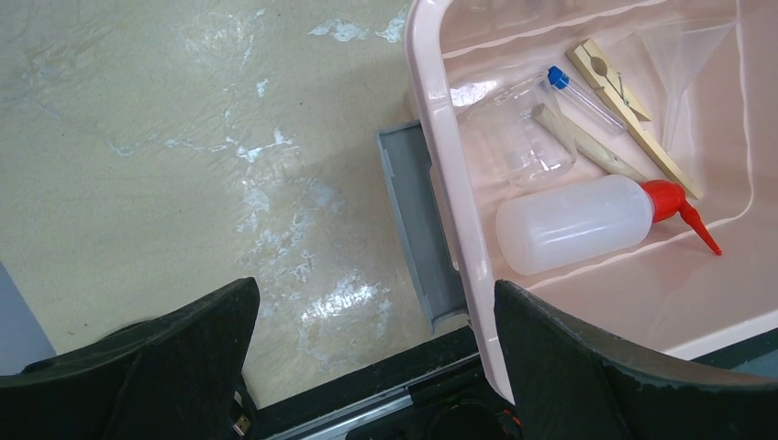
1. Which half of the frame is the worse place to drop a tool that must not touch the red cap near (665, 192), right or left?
right
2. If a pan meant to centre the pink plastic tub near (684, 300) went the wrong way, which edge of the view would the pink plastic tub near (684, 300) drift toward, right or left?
right
